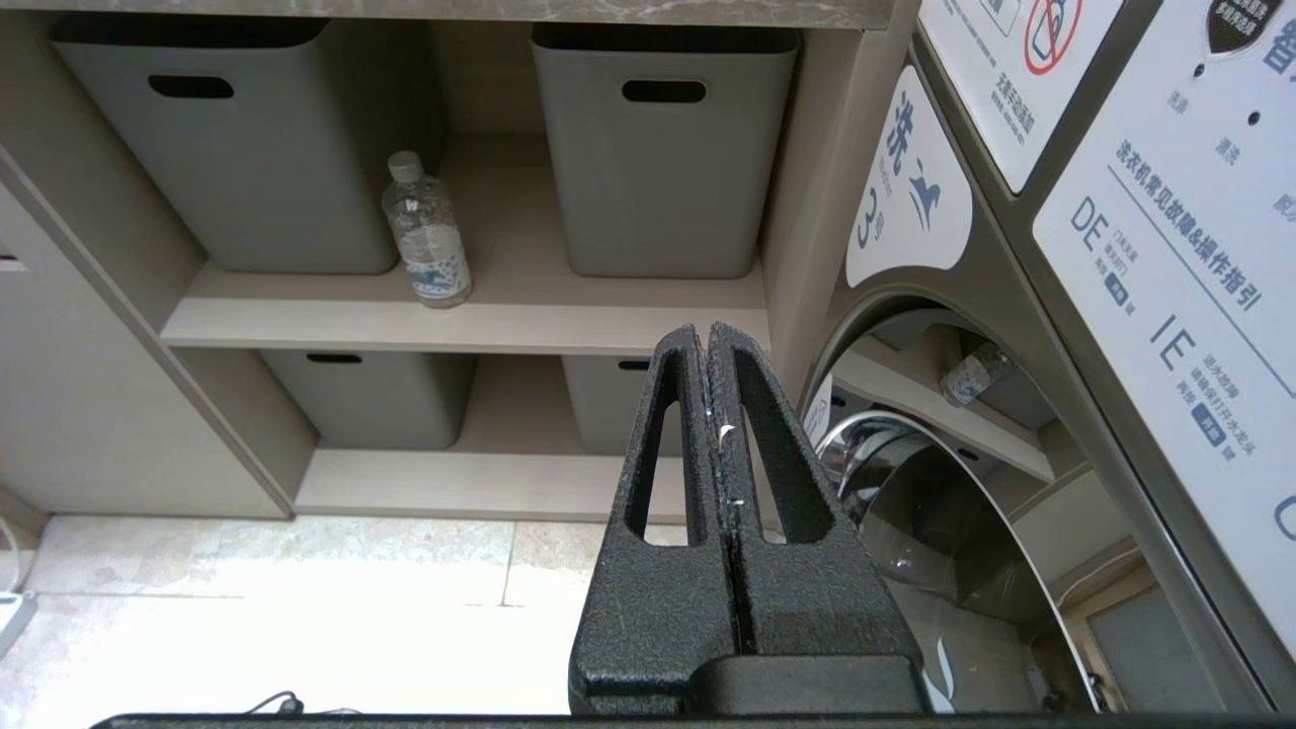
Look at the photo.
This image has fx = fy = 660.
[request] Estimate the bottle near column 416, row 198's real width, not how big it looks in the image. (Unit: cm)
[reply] 6.9 centimetres
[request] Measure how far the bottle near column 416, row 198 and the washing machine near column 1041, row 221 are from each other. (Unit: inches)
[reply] 24.5 inches
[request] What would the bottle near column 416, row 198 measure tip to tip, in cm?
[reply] 19.3 centimetres
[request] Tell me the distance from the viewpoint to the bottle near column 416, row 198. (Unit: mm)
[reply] 703 millimetres
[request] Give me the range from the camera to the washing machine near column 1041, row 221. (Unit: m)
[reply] 0.241 metres
